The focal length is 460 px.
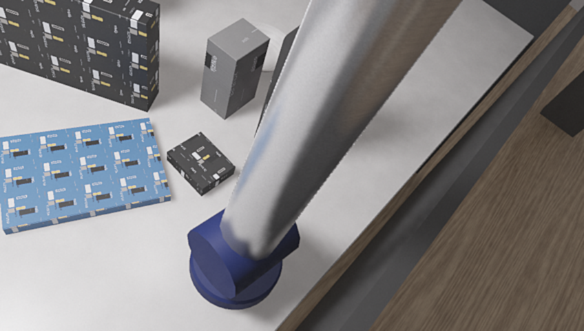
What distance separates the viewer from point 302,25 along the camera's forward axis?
0.982 feet

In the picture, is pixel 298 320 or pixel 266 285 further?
pixel 298 320

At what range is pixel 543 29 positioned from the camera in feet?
4.140

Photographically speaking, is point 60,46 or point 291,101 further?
point 60,46

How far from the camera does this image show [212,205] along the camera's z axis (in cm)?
75.3

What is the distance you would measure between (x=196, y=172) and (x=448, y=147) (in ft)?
4.958

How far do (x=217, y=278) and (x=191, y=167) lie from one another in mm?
218

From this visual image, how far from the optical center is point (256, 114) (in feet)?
2.892

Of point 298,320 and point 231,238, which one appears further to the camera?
point 298,320

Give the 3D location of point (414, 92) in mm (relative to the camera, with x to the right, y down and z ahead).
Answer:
(278, -164, 1031)

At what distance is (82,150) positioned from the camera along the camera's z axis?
0.727 meters

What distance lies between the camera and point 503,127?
1.994 feet

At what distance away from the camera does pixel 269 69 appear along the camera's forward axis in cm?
94.7

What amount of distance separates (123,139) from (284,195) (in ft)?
1.428

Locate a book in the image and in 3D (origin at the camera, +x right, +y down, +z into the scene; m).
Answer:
[78,174], at (-0.329, 0.013, 0.704)

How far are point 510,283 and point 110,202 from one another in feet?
5.012

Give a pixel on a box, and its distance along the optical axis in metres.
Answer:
(200,163), 0.760 metres

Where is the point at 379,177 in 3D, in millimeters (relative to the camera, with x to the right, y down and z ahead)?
(168, 23, 872)

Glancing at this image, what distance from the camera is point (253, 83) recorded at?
0.851 metres
